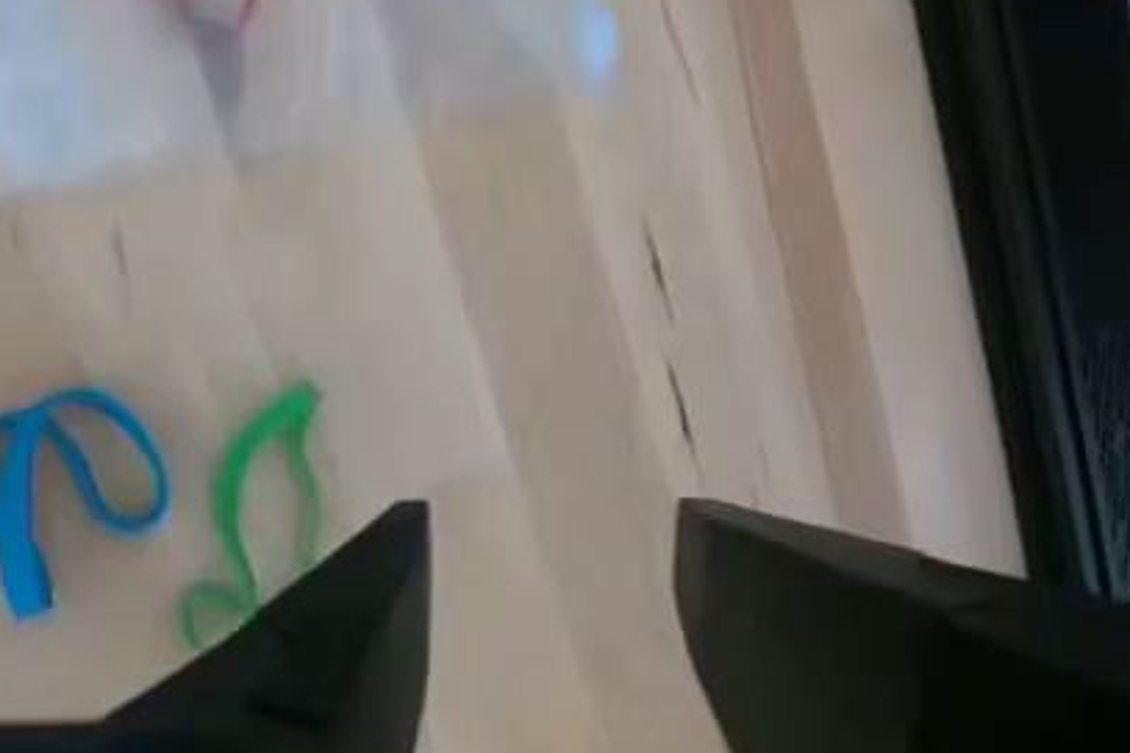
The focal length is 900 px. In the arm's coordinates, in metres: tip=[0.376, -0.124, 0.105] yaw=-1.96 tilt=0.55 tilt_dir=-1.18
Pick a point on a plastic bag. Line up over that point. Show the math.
Plastic bag: at (173, 15)
Going straight down, the gripper lands at: (551, 534)
Error right in the picture: about -0.035 m
Error up in the picture: about 0.098 m
Picture right, in the arm's axes = (cos(yaw), sin(yaw)) = (cos(-1.96), sin(-1.96)) = (-0.379, -0.925)
Picture up, in the arm's axes = (-sin(yaw), cos(yaw)) = (0.925, -0.379)
Move = error right * picture right + error up * picture up = -0.035 * (-0.379, -0.925) + 0.098 * (0.925, -0.379) = (0.104, -0.005) m
Target = tip + move = (0.376, -0.124) + (0.104, -0.005) = (0.480, -0.129) m
Distance to move = sqrt(0.104^2 + (-0.005)^2) = 0.104 m
Lined up before the move (within 0.02 m)? 0.104 >= 0.02, so no
